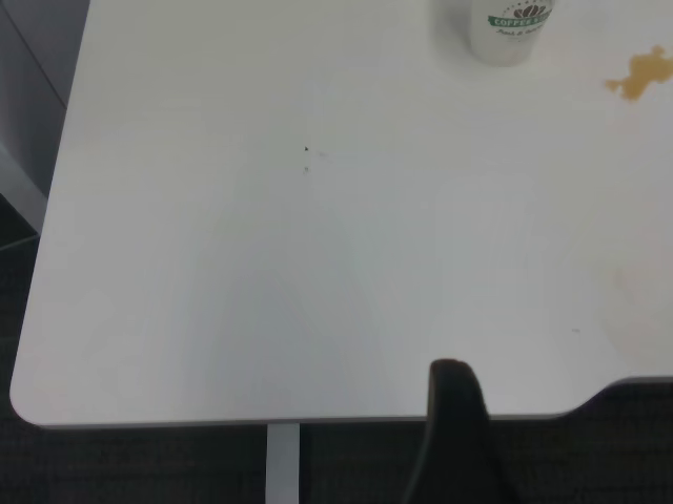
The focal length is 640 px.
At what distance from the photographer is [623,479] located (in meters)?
1.178

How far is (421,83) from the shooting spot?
594mm

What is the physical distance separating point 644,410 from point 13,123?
114.7cm

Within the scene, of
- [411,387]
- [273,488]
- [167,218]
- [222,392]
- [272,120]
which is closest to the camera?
[411,387]

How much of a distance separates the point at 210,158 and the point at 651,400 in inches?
40.52

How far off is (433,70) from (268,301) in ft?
0.883

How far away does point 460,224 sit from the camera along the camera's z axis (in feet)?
1.739

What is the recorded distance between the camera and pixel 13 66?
0.625 m

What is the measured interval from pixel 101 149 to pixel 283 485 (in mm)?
796

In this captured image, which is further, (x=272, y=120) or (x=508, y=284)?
(x=272, y=120)

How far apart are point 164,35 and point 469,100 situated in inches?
11.80

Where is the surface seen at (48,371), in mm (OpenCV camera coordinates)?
(-222, 84, 490)

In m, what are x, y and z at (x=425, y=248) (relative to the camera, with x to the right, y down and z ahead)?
(0.066, -0.009, 0.522)

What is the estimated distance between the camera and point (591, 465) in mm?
1188

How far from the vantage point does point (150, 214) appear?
545 millimetres

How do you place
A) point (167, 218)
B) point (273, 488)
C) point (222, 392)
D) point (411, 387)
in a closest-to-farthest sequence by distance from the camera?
point (411, 387) < point (222, 392) < point (167, 218) < point (273, 488)

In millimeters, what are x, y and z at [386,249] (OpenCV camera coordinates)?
(35, -8, 523)

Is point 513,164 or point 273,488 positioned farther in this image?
point 273,488

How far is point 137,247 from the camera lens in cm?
53.2

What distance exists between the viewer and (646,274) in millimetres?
505

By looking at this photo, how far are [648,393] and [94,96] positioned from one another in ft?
3.636

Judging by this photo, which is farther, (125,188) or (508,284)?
(125,188)

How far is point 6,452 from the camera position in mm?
1241
